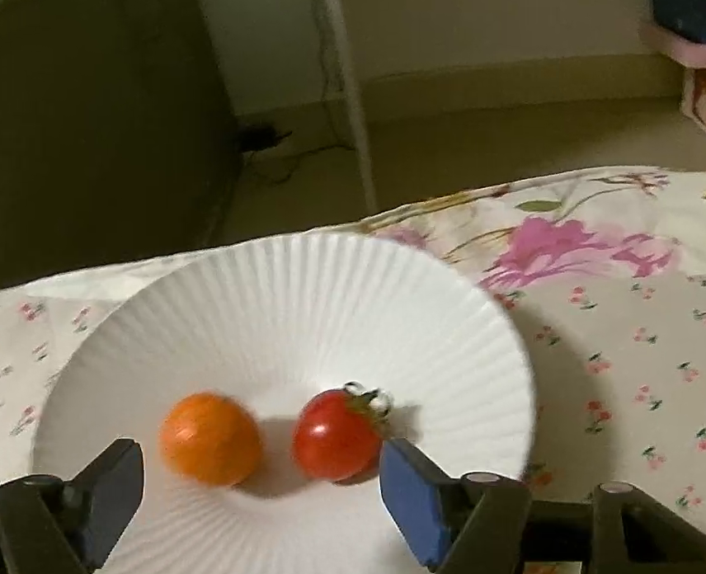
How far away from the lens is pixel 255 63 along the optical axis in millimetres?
1107

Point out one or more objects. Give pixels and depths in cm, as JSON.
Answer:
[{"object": "red tomato", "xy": [336, 437], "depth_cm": 23.3}, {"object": "white ribbed plate", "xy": [299, 284], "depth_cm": 30.9}]

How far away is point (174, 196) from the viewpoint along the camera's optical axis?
0.780 metres

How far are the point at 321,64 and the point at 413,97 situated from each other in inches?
8.33

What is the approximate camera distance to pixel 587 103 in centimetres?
120.0

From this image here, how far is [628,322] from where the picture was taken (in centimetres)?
30.4

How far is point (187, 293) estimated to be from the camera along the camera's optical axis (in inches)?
12.13

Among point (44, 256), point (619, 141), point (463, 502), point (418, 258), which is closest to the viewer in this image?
point (463, 502)

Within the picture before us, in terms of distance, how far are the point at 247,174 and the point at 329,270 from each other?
2.879 ft

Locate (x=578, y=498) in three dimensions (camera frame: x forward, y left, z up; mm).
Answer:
(235, -97, -87)

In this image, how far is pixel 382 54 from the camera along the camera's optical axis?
1154 millimetres

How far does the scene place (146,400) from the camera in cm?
27.6

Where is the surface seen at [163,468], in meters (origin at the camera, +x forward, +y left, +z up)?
(0.253, 0.082, -0.081)

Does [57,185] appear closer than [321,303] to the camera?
No

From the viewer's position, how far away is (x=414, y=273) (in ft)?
0.950

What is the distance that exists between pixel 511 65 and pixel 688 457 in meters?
1.081

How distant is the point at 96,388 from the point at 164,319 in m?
0.050

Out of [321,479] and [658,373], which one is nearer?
[321,479]
